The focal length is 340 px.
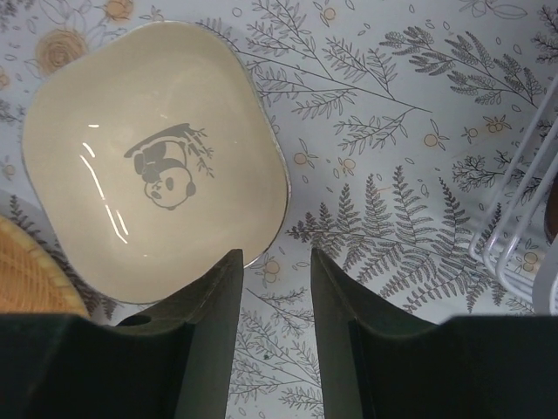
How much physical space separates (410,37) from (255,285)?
19.9cm

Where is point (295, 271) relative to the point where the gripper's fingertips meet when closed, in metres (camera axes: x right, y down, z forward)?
(0.013, 0.023, 0.098)

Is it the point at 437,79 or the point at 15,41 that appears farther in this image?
the point at 15,41

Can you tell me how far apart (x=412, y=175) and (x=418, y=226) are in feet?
0.117

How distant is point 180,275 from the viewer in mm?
210

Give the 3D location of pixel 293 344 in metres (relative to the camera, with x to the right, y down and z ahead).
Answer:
(0.010, 0.097, 0.254)

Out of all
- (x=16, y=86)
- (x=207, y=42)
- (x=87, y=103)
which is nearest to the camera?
(x=207, y=42)

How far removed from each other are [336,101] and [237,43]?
7.8cm

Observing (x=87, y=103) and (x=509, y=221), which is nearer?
(x=87, y=103)

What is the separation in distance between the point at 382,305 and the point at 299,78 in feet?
0.606

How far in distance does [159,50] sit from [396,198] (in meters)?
0.175

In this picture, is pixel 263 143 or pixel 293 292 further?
pixel 293 292

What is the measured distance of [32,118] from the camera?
0.198 meters

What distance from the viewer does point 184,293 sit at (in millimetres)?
95

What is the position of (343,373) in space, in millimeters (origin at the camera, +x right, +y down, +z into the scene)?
(14, 34, 73)

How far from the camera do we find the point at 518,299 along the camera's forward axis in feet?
0.776

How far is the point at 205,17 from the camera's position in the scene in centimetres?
23.2

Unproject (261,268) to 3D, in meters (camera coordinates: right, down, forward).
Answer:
(-0.013, 0.040, 0.249)

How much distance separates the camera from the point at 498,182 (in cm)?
22.8

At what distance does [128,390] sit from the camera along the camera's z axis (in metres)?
0.046

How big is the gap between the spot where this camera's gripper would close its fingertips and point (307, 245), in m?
0.098

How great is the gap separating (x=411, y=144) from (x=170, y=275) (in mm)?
179

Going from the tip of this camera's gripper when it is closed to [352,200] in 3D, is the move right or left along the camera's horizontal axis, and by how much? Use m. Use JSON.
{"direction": "right", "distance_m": 0.052}

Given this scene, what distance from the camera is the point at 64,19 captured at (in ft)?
0.790

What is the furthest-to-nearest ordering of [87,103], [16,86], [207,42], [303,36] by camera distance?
[16,86] → [303,36] → [87,103] → [207,42]

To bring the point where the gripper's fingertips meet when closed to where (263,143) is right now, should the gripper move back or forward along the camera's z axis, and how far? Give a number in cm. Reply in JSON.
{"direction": "forward", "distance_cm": 4.8}

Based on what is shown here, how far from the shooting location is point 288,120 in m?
0.236
